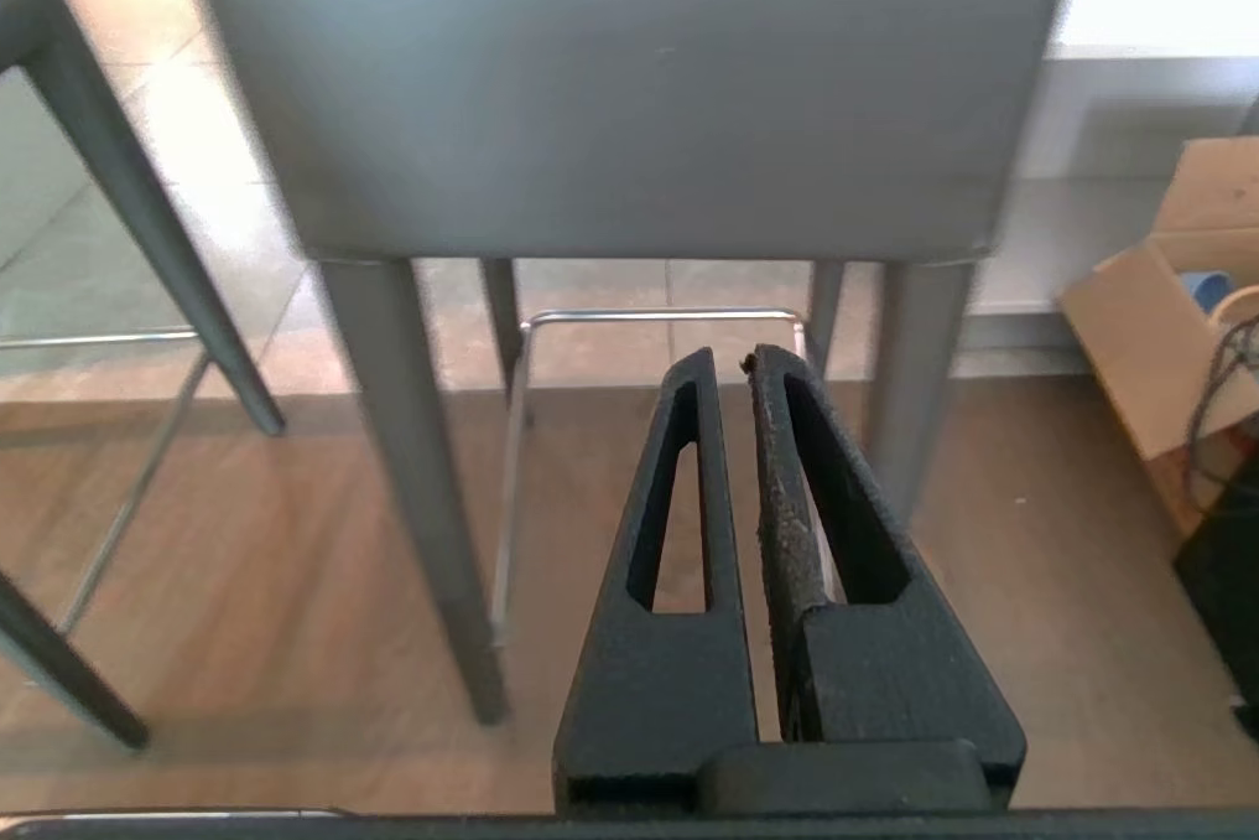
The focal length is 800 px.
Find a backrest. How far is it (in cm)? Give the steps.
Position in the image: (523, 100)
Endpoints: (248, 104), (1028, 104)
Apparent size = 1028 - 248 = 780 px
True size ≈ 34.9 cm
Depth = focal length * true size / apparent size = 800 * 34.9 / 780 = 35.8 cm
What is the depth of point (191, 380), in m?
0.90
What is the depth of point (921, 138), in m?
0.36
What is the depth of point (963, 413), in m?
1.05
